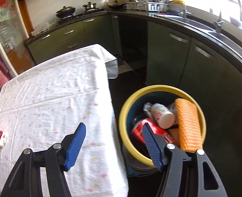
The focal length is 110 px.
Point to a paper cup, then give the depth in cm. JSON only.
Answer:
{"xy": [162, 113], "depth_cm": 25.6}

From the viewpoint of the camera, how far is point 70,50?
134.9 cm

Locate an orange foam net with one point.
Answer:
(188,125)

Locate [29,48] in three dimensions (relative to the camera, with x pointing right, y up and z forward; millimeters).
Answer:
(-1309, 717, 1023)

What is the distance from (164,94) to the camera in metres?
0.318

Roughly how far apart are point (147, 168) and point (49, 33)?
170.6 centimetres

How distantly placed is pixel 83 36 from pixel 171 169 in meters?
1.627

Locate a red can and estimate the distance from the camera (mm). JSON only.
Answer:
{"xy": [138, 128], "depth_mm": 248}

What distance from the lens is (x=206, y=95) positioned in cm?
45.1

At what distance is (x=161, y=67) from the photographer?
0.771 metres

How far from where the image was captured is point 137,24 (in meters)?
0.787

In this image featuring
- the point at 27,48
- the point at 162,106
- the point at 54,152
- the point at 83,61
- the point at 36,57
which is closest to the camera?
the point at 54,152

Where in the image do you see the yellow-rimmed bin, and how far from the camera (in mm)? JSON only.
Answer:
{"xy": [161, 88], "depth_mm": 313}

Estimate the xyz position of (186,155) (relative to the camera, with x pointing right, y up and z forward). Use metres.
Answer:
(0.054, -0.045, 0.067)

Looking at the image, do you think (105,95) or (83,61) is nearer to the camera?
(105,95)

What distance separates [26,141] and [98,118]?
20.0cm

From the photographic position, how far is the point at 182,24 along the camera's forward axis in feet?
1.417

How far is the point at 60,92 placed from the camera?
0.269 m

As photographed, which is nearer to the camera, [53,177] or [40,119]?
[53,177]

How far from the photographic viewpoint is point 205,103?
47.2 cm

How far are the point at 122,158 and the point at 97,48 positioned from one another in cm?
37.6
